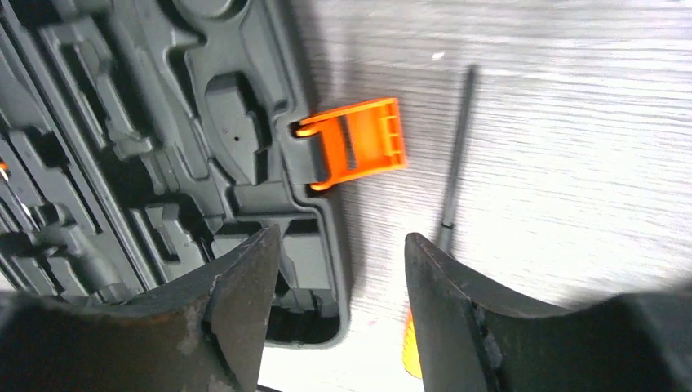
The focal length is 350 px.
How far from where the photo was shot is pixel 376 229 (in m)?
0.214

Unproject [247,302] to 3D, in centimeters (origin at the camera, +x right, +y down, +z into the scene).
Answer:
(-3.0, 3.1, 10.4)

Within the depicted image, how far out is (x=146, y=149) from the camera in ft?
0.703

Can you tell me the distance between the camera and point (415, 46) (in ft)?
0.546

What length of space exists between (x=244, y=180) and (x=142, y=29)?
0.311 ft

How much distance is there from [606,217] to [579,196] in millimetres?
18

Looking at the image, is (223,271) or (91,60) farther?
(91,60)

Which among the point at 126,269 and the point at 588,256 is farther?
the point at 126,269

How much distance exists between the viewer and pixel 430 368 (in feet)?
0.338

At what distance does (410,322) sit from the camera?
8.86 inches

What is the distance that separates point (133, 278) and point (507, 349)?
289 millimetres

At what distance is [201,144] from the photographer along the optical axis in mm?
214

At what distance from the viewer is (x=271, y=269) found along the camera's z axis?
135mm

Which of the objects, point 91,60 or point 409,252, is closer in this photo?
point 409,252

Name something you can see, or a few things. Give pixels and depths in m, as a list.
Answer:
- orange latch (360, 146): 0.182 m

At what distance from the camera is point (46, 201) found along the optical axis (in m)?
0.255

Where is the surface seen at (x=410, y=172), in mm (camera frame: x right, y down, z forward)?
(34, -13, 193)
